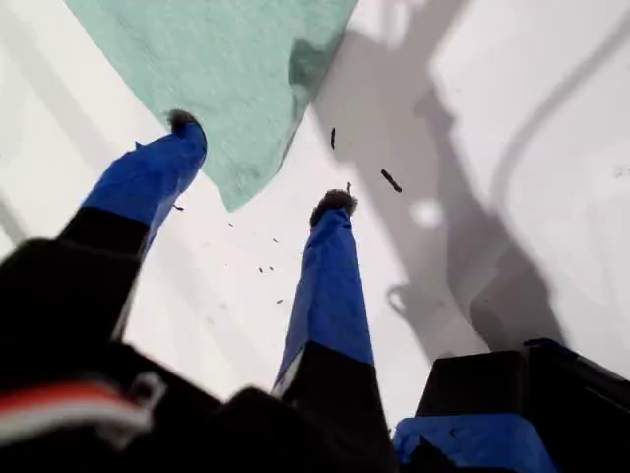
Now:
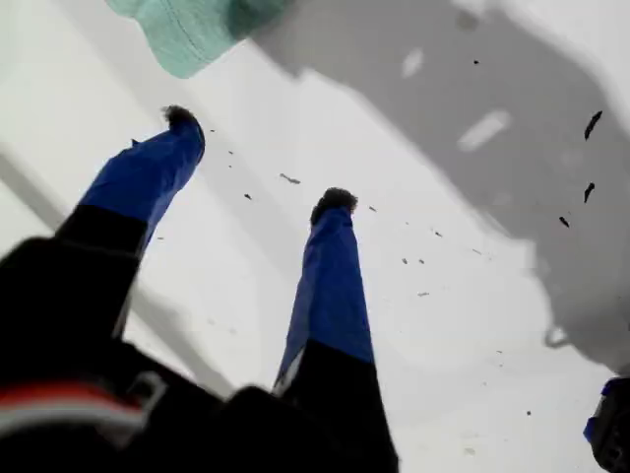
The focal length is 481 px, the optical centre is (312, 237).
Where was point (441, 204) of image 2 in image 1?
[273, 214]
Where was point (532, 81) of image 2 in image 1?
[300, 114]
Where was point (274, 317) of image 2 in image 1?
[179, 345]
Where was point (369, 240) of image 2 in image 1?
[235, 254]
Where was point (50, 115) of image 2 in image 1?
[30, 175]
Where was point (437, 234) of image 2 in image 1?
[276, 241]
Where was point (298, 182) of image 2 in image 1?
[183, 208]
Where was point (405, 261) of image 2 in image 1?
[262, 271]
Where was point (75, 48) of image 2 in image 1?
[48, 124]
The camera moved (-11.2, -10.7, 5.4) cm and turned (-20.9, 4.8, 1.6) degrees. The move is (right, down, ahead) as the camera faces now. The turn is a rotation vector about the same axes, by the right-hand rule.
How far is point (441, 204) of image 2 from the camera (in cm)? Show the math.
In image 1: (273, 214)
Lens distortion: small
With the camera's turn undone = (273, 214) rotated by (20.9, -4.8, -1.6) degrees = (223, 27)
Disparity in x = 223 - 441 = -218 px
Pixels from centre = 223 - 312 = -89 px
Depth = (focal length × move right - pixels from centre × move ahead) / disparity = (481 × (-11.2) - (-89) × 5.4) / (-218) = (-5387.2 - (-480.6)) / (-218) = -4906.6 / (-218) = 22.5 cm
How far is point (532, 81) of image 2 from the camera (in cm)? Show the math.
In image 1: (300, 114)
Lens distortion: small
With the camera's turn undone = (300, 114) rotated by (20.9, -4.8, -1.6) degrees = (246, -104)
Disparity in x = 246 - 532 = -286 px
Pixels from centre = 246 - 312 = -66 px
Depth = (focal length × move right - pixels from centre × move ahead) / disparity = (481 × (-11.2) - (-66) × 5.4) / (-286) = (-5387.2 - (-356.4)) / (-286) = -5030.8 / (-286) = 17.6 cm
